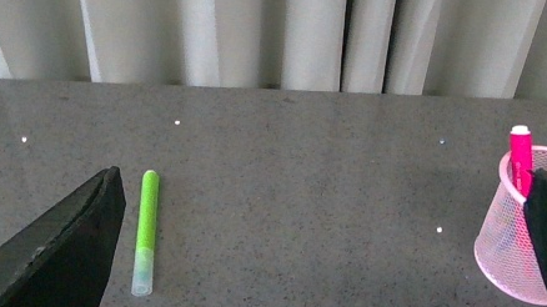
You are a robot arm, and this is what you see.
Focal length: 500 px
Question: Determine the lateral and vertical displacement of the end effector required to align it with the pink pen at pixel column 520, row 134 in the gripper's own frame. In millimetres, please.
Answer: Right 172mm / down 144mm

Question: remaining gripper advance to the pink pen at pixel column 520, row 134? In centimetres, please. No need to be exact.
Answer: 22cm

